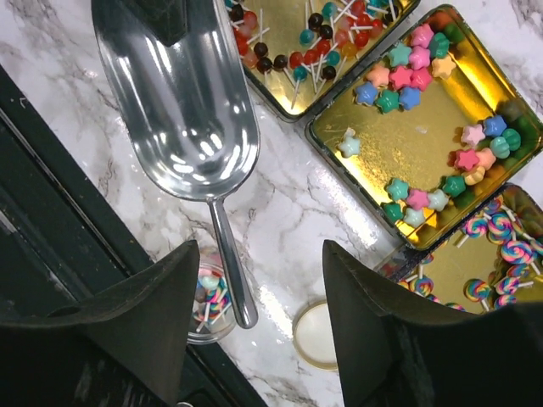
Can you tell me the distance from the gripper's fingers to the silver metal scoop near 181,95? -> about 78 millimetres
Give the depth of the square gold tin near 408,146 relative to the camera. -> about 361 millimetres
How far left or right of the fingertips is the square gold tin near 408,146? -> right: 154 millimetres
